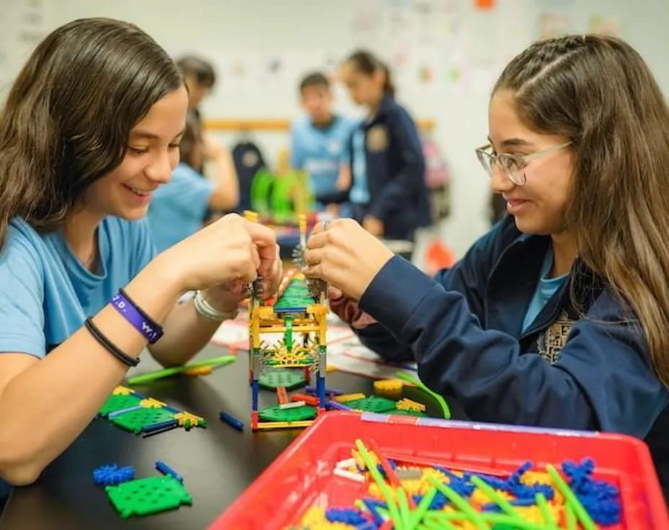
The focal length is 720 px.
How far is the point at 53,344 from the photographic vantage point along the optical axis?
0.98m

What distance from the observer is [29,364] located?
815 millimetres

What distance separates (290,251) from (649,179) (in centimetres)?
124

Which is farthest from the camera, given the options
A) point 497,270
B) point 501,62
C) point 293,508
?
point 501,62

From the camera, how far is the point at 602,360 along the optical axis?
2.60ft

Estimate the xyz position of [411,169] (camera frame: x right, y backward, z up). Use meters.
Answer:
(0.37, -3.44, 0.45)

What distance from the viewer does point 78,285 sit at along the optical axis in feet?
3.62

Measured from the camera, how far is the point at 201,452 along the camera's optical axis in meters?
0.81

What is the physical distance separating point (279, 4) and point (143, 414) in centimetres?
385

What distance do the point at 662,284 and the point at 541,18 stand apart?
11.9 feet

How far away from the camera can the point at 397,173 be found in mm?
3473

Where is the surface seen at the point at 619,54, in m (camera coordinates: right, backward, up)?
(0.37, -0.93, 0.27)

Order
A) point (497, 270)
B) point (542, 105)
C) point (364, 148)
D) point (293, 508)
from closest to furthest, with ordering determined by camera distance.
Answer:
point (293, 508)
point (542, 105)
point (497, 270)
point (364, 148)

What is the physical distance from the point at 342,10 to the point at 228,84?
2.68ft

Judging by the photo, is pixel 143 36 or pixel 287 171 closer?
pixel 143 36

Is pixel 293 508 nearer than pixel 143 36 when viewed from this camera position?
Yes

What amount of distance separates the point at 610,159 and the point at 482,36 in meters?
3.60

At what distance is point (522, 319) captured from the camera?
1055 mm

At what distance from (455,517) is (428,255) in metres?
4.00

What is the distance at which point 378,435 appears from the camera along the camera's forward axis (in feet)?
2.43

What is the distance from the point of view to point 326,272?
86 centimetres

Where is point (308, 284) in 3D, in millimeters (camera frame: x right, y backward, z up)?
(-36, -979, -27)
